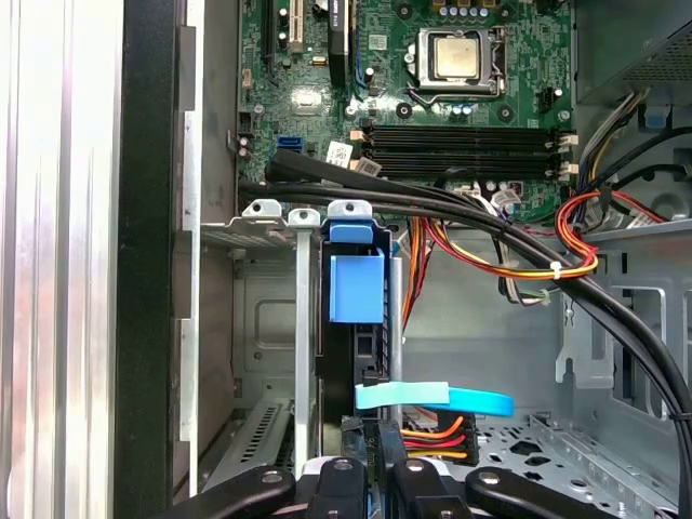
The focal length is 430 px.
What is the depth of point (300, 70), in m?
0.310
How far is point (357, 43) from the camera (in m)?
0.301
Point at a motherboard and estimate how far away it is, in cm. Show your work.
Position in the image: (446, 92)
Opposite edges: (240, 110), (571, 110)
Size in the image = 571 − 240 = 331 px
True size ≈ 24.4 cm
Depth = focal length × true size / size in the image = 430 × 24.4 / 331 = 31.7 cm
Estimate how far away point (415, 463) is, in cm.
11.5
